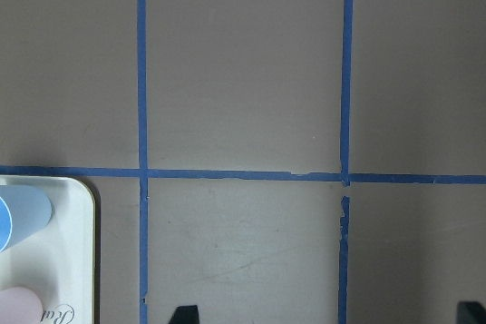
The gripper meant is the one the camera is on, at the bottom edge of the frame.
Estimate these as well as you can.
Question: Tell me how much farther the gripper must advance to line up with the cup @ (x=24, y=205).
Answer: ~29.6 centimeters.

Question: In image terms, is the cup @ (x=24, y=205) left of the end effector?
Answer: Yes.

